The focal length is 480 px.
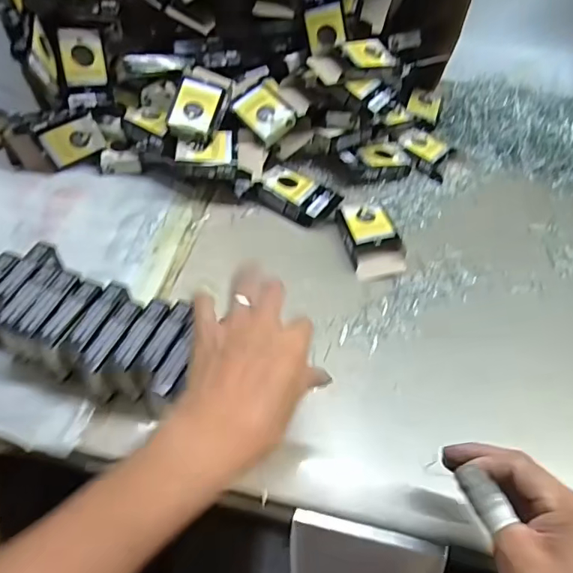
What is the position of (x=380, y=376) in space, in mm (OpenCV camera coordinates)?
(88, 84, 449)

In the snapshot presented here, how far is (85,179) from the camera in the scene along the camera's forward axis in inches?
23.80

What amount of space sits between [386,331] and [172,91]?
379 millimetres

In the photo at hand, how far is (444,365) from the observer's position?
0.46 m

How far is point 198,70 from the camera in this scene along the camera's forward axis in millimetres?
588

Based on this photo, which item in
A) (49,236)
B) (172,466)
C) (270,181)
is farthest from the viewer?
(270,181)

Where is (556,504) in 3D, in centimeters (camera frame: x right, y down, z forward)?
(15.9, 12.8, 28.4)

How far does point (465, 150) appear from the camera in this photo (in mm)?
687

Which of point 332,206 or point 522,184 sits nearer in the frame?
point 332,206

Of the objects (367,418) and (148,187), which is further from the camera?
(148,187)

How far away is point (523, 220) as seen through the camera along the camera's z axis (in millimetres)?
603

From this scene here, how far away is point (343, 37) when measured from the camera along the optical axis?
62.0 cm

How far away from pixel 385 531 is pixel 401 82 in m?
0.56

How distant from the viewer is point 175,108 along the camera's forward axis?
1.816 ft

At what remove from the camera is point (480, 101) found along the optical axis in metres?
0.68

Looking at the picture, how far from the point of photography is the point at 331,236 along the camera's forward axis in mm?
556

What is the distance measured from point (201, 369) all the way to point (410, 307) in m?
0.28

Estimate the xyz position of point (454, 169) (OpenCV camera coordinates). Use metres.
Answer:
(0.228, -0.158, 0.655)

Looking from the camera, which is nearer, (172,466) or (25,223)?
(172,466)

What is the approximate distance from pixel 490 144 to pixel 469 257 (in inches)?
8.51

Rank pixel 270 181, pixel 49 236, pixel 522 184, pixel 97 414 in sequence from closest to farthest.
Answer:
pixel 97 414
pixel 49 236
pixel 270 181
pixel 522 184

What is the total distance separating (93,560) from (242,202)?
1.407ft

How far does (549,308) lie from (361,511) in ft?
1.00
